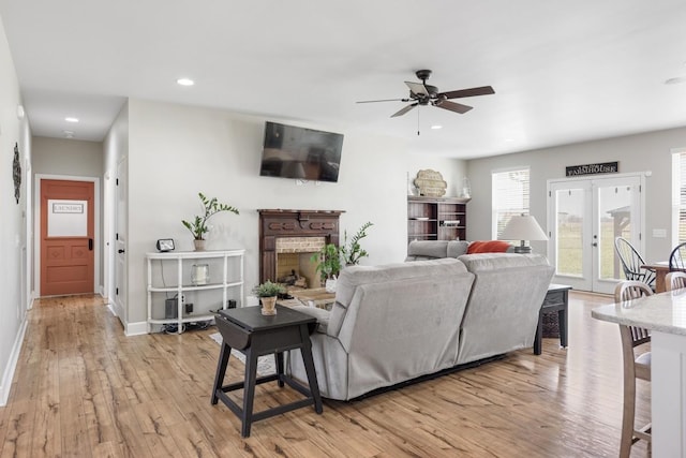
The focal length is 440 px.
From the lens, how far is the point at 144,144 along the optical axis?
4.89m

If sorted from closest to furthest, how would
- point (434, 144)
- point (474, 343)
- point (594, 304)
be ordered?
point (474, 343) < point (594, 304) < point (434, 144)

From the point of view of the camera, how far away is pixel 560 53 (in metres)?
3.60

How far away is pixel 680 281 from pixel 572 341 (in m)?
1.85

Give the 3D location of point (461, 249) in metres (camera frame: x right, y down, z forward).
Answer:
(1.56, 0.27, 5.77)

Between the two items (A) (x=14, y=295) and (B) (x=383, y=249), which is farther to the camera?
(B) (x=383, y=249)

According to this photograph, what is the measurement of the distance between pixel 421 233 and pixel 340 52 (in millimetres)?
5660

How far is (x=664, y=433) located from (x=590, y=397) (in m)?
1.44

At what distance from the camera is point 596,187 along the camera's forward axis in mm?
7414

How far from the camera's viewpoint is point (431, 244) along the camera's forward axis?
6.22 meters

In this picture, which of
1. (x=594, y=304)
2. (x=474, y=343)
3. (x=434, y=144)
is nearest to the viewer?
(x=474, y=343)

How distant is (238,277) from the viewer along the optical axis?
5.48 metres

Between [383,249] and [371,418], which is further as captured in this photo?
[383,249]

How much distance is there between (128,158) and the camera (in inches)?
190

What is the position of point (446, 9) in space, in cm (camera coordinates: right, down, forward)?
(67, -143, 286)

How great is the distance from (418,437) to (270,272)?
11.6 feet

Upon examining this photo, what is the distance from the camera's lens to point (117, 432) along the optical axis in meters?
2.51

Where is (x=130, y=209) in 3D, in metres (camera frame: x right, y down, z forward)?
(-2.33, -0.21, 4.82)

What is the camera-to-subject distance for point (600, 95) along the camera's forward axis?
15.7ft

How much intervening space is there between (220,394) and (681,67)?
4687 millimetres

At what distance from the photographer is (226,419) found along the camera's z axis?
8.70 ft

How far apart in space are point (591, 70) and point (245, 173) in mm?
3912

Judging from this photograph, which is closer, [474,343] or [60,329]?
[474,343]
